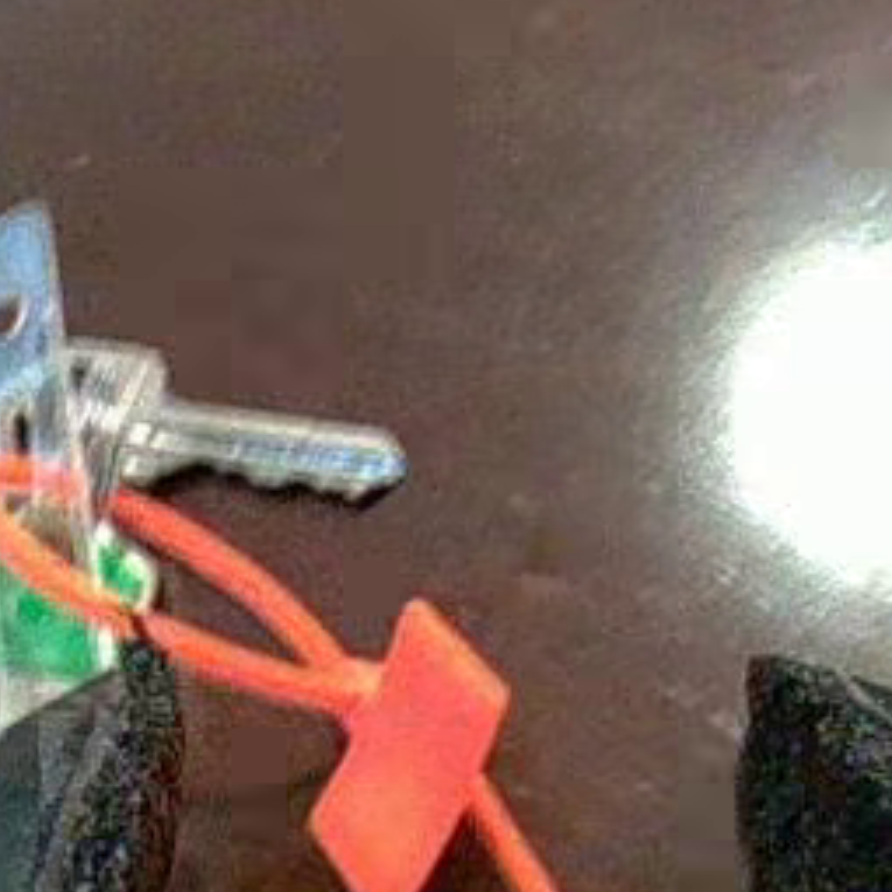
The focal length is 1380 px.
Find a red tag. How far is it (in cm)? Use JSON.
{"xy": [425, 732], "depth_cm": 11.6}
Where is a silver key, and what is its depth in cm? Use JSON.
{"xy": [145, 435], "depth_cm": 14.7}
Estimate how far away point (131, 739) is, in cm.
9.3
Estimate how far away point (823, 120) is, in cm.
14.8
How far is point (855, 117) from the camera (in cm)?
14.7
